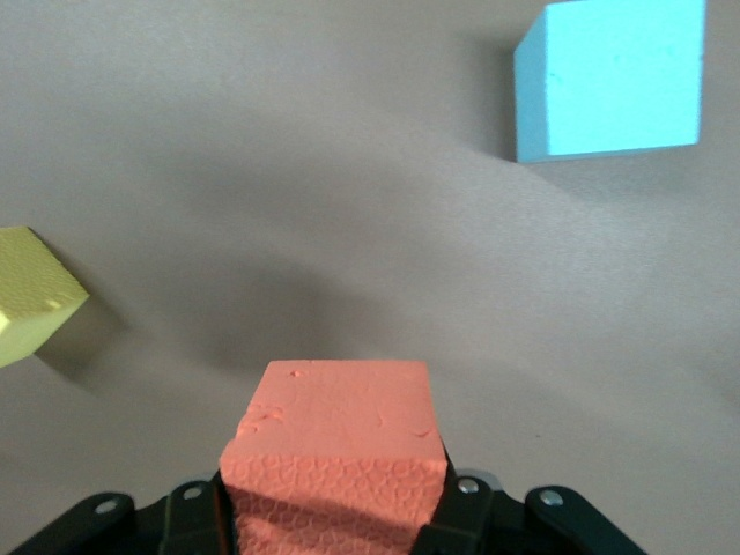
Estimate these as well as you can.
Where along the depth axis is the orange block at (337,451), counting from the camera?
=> Roughly 11.7 centimetres.
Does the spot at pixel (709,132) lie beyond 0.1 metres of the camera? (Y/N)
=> Y.
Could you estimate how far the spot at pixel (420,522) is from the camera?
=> Roughly 11.7 centimetres from the viewpoint.
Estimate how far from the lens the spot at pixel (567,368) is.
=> Maybe 26.5 centimetres.
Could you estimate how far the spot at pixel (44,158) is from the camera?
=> About 26.8 centimetres from the camera.
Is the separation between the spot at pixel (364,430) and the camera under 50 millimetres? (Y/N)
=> N.
